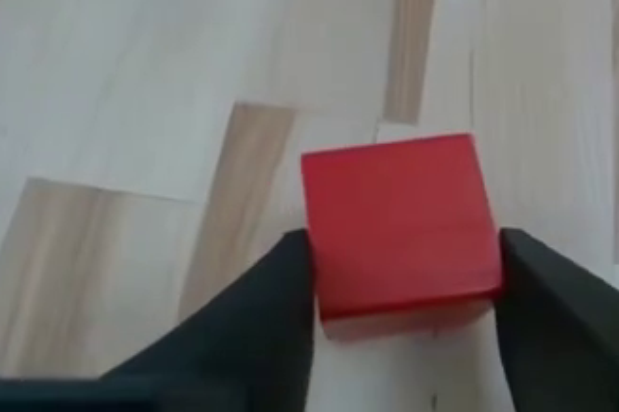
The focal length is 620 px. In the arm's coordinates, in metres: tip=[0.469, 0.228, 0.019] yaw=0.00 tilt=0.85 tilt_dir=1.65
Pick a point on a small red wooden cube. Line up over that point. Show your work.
Small red wooden cube: pixel (400, 222)
Going straight down, the gripper lands at: (399, 260)
Error right in the picture ≈ 0.000 m
Error up in the picture ≈ 0.002 m
Picture right, in the arm's axes = (cos(yaw), sin(yaw)) = (cos(0.00), sin(0.00)) = (1.000, 0.000)
Picture up, in the arm's axes = (-sin(yaw), cos(yaw)) = (0.000, 1.000)
Move = error right × picture right + error up × picture up = 0.000 × (1.000, 0.000) + 0.002 × (0.000, 1.000) = (0.000, 0.002) m
New position = tip + move = (0.469, 0.228) + (0.000, 0.002) = (0.469, 0.230) m
Length of the move = √(0.000² + 0.002²) = 0.002 m
Lined up before the move (within 0.02 m)? 0.002 < 0.02, so yes
